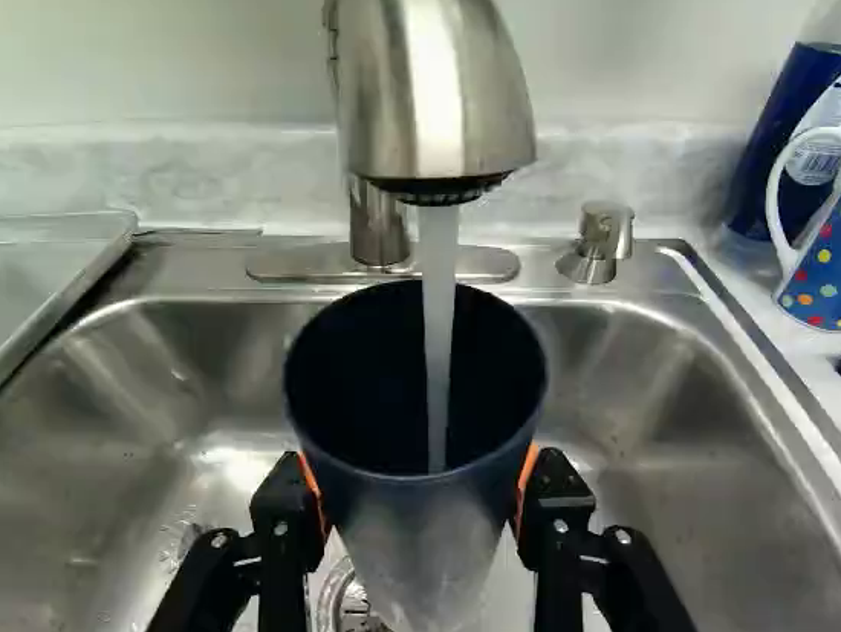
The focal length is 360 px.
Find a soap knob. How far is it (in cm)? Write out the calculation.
Position in the image: (601, 239)
Edge pixels: (578, 234), (629, 258)
Apparent size = sqrt((629 - 578)^2 + (258 - 234)^2) = 56 px
Physical size: about 4.9 cm
Depth = focal length * physical size / apparent size = 360 * 4.9 / 56 = 31.5 cm
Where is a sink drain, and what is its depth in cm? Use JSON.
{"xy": [366, 622], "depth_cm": 34.9}
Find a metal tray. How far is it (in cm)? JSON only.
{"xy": [14, 300], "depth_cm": 30.5}
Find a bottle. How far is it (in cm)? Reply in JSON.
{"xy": [777, 133], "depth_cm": 27.3}
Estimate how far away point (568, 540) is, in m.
0.117
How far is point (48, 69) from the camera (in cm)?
31.7
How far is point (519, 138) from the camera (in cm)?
8.6
